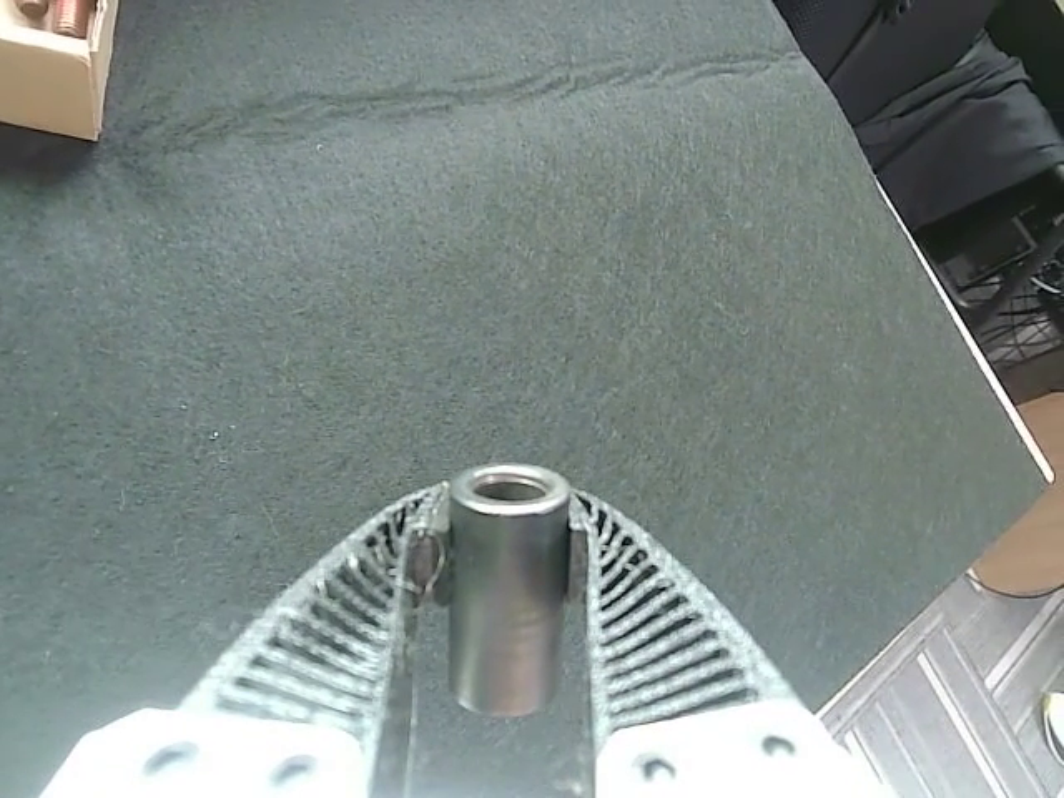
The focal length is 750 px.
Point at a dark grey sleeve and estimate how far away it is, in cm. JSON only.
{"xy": [507, 599], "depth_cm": 12.3}
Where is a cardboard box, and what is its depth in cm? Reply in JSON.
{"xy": [50, 75], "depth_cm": 23.5}
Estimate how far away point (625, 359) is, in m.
0.341
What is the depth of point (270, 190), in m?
0.285
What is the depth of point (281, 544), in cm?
24.3
